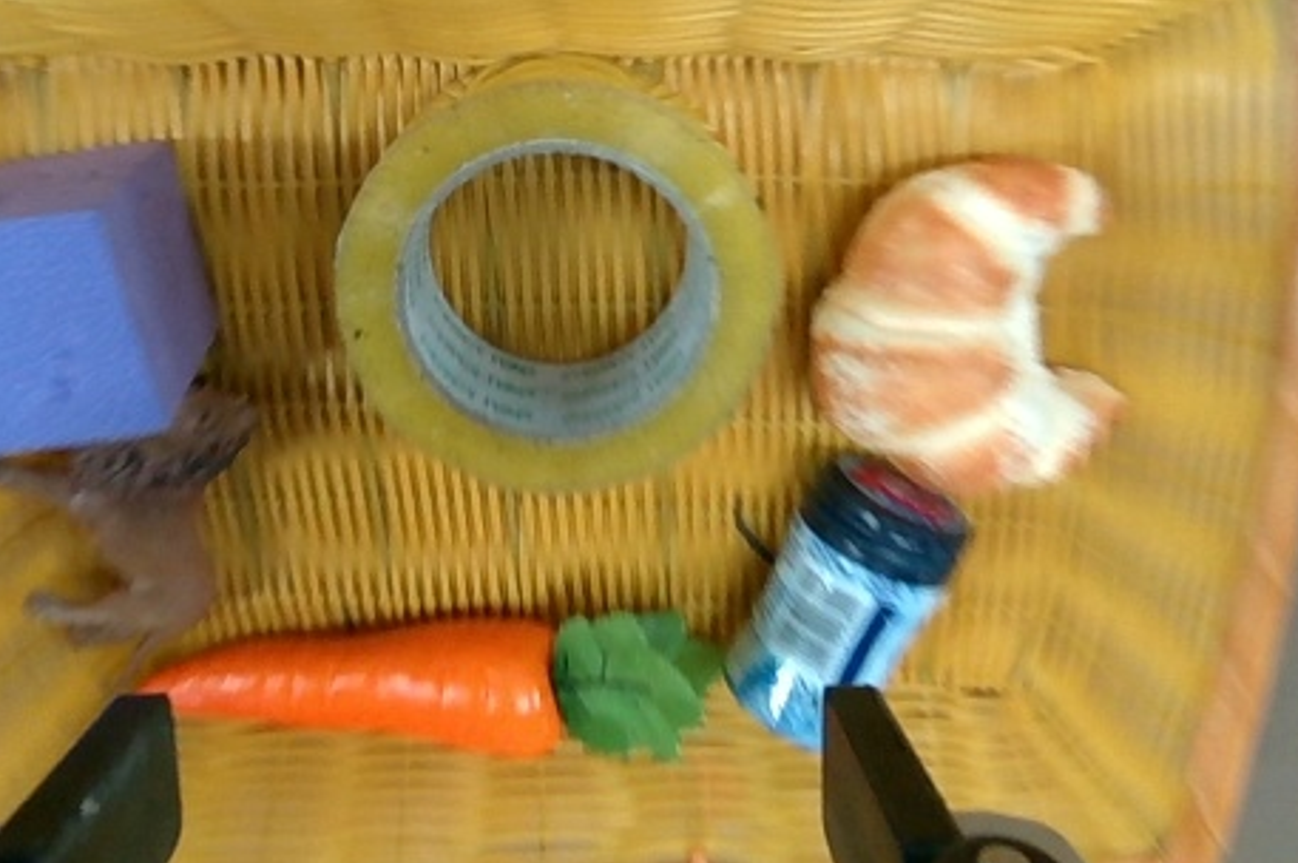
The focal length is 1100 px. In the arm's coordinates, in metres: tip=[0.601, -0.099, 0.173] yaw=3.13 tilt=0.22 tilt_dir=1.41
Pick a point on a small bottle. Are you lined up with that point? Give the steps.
Small bottle: pixel (873, 543)
Going straight down, the gripper lands at: (550, 310)
Error right in the picture ≈ 0.093 m
Error up in the picture ≈ -0.056 m
Picture right, in the arm's axes = (cos(yaw), sin(yaw)) = (cos(3.13), sin(3.13)) = (-1.000, 0.012)
Picture up, in the arm's axes = (-sin(yaw), cos(yaw)) = (-0.012, -1.000)
Move = error right × picture right + error up × picture up = 0.093 × (-1.000, 0.012) + (-0.056) × (-0.012, -1.000) = (-0.092, 0.057) m
Target = tip + move = (0.601, -0.099) + (-0.092, 0.057) = (0.509, -0.042) m
Distance to move = √((-0.092)² + 0.057²) = 0.108 m
Lined up (within 0.02 m)? 0.108 ≥ 0.02, so no
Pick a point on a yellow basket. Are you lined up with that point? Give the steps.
Yellow basket: pixel (1177, 52)
Going straight down, the gripper lands at: (550, 310)
Error right in the picture ≈ 0.160 m
Error up in the picture ≈ 0.080 m
Picture right, in the arm's axes = (cos(yaw), sin(yaw)) = (cos(3.13), sin(3.13)) = (-1.000, 0.012)
Picture up, in the arm's axes = (-sin(yaw), cos(yaw)) = (-0.012, -1.000)
Move = error right × picture right + error up × picture up = 0.160 × (-1.000, 0.012) + 0.080 × (-0.012, -1.000) = (-0.161, -0.078) m
Target = tip + move = (0.601, -0.099) + (-0.161, -0.078) = (0.440, -0.177) m
Distance to move = √((-0.161)² + (-0.078)²) = 0.179 m
Lined up (within 0.02 m)? 0.179 ≥ 0.02, so no
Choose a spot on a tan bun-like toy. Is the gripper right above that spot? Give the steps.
Tan bun-like toy: pixel (930, 373)
Going straight down, the gripper lands at: (550, 310)
Error right in the picture ≈ 0.101 m
Error up in the picture ≈ -0.001 m
Picture right, in the arm's axes = (cos(yaw), sin(yaw)) = (cos(3.13), sin(3.13)) = (-1.000, 0.012)
Picture up, in the arm's axes = (-sin(yaw), cos(yaw)) = (-0.012, -1.000)
Move = error right × picture right + error up × picture up = 0.101 × (-1.000, 0.012) + (-0.001) × (-0.012, -1.000) = (-0.101, 0.002) m
Target = tip + move = (0.601, -0.099) + (-0.101, 0.002) = (0.500, -0.097) m
Distance to move = √((-0.101)² + 0.002²) = 0.101 m
Lined up (within 0.02 m)? 0.101 ≥ 0.02, so no
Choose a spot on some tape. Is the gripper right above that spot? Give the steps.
Tape: pixel (521, 421)
Going straight down, the gripper lands at: (550, 310)
Error right in the picture ≈ -0.007 m
Error up in the picture ≈ -0.016 m
Picture right, in the arm's axes = (cos(yaw), sin(yaw)) = (cos(3.13), sin(3.13)) = (-1.000, 0.012)
Picture up, in the arm's axes = (-sin(yaw), cos(yaw)) = (-0.012, -1.000)
Move = error right × picture right + error up × picture up = -0.007 × (-1.000, 0.012) + (-0.016) × (-0.012, -1.000) = (0.007, 0.016) m
Target = tip + move = (0.601, -0.099) + (0.007, 0.016) = (0.608, -0.083) m
Distance to move = √(0.007² + 0.016²) = 0.017 m
Lined up (within 0.02 m)? 0.017 < 0.02, so yes
